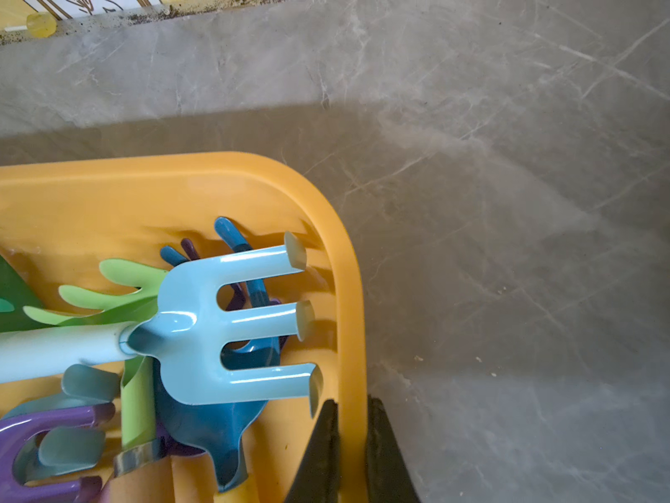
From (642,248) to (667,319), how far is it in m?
0.032

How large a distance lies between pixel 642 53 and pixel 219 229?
243 mm

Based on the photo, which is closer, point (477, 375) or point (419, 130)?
point (477, 375)

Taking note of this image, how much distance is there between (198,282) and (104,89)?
19.7 centimetres

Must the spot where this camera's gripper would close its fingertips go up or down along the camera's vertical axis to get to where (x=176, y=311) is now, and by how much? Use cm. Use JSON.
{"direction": "up", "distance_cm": 2.8}

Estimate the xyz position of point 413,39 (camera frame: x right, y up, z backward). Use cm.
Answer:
(5.1, 12.6, -17.9)

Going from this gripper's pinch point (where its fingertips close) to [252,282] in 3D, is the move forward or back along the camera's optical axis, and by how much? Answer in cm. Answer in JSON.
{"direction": "forward", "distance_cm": 3.7}

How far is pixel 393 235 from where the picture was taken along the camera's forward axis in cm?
15.6

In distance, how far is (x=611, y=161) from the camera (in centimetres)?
14.2

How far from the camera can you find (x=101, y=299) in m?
0.148

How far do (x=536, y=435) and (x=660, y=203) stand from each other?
0.400 ft

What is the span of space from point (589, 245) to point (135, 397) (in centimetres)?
21.8

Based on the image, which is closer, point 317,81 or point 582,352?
point 582,352

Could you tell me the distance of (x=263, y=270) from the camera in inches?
4.56

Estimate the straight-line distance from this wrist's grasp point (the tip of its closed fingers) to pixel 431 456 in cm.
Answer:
6.8

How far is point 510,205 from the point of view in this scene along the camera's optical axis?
0.483ft

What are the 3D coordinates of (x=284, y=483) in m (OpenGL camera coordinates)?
(-0.024, -0.106, -0.139)

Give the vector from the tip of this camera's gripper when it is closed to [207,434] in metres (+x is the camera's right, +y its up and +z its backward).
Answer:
(-0.057, -0.021, -0.026)

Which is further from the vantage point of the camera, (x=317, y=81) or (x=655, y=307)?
(x=317, y=81)

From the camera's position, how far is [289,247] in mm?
115

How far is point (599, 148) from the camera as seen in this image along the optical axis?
5.68 inches

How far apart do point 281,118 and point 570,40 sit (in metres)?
0.175

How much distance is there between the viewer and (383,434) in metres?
0.075

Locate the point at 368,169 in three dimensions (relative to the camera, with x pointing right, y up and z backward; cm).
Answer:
(2.0, 4.5, -16.6)

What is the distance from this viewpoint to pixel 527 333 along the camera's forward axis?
0.134 m
